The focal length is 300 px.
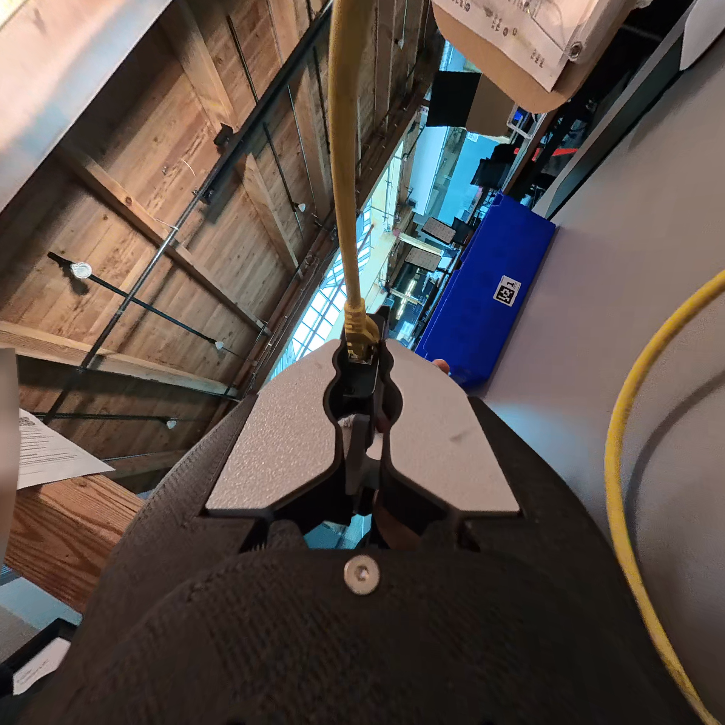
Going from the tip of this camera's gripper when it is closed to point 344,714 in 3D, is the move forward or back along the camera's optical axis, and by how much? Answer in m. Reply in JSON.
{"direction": "back", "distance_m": 0.107}

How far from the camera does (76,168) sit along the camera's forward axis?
1983 millimetres

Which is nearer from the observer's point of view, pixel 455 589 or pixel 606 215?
pixel 455 589

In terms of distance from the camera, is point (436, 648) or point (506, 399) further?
point (506, 399)

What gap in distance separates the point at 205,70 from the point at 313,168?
2424mm

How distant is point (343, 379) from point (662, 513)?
0.146 m

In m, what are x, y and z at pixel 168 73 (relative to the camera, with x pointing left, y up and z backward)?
(1.526, 2.277, -2.399)

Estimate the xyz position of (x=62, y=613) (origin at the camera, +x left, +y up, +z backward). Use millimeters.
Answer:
(1737, -1457, -1763)

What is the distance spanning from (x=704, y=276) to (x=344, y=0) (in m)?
0.216

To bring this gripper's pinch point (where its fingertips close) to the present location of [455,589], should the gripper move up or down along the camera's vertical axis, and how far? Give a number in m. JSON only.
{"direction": "down", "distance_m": 0.044}

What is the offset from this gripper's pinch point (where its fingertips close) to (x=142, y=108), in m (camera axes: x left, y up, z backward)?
(1.682, 1.927, -2.177)

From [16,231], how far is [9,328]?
634 millimetres

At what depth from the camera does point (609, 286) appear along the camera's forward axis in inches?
9.78

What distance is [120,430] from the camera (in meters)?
3.530

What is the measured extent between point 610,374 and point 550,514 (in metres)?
0.184

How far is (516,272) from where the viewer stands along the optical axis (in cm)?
44.7

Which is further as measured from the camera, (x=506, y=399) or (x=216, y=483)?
(x=506, y=399)

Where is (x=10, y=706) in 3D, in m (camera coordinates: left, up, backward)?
(0.296, -0.289, -0.256)

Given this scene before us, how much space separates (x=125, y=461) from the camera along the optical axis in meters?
3.719

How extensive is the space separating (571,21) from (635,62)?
2229mm

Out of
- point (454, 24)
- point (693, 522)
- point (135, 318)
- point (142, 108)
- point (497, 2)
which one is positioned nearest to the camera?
point (693, 522)

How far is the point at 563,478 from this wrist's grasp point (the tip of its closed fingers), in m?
0.159

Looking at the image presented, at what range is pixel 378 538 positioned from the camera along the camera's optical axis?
24.3cm

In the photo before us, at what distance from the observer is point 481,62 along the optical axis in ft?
1.230

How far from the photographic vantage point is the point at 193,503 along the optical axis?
0.064 metres

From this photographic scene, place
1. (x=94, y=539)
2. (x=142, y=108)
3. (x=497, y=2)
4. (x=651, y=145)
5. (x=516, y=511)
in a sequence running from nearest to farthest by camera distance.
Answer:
(x=516, y=511)
(x=651, y=145)
(x=497, y=2)
(x=94, y=539)
(x=142, y=108)

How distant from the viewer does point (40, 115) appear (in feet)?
3.627
